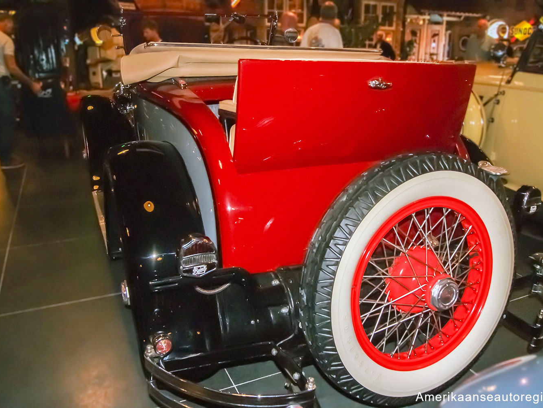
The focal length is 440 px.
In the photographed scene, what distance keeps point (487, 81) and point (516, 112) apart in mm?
529

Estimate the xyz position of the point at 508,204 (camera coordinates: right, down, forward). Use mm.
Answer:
(875, 1, 1589)

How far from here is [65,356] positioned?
2226 mm

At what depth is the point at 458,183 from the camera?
1.45 meters

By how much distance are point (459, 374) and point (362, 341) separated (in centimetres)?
52

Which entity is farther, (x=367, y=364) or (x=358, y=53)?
(x=358, y=53)

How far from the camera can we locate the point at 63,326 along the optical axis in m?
2.47

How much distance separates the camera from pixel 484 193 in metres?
1.50

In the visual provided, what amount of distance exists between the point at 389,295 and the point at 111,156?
123 centimetres

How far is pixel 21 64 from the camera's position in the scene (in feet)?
28.9

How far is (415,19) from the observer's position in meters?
17.2

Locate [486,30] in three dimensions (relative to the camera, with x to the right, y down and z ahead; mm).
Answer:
(3232, -2600, 6487)

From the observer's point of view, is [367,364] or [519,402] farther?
[367,364]

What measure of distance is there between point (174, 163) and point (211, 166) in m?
0.23

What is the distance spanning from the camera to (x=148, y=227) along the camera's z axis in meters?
1.60

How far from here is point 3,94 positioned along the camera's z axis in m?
5.64

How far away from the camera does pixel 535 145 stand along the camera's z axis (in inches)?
144

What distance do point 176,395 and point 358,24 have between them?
11.7m

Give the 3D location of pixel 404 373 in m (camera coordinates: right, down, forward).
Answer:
(0.48, 0.60, 1.55)

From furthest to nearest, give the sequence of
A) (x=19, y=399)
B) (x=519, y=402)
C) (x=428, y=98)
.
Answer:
(x=19, y=399), (x=428, y=98), (x=519, y=402)

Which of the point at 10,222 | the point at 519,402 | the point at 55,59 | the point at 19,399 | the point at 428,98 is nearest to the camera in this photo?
the point at 519,402

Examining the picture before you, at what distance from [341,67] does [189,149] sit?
0.79 meters
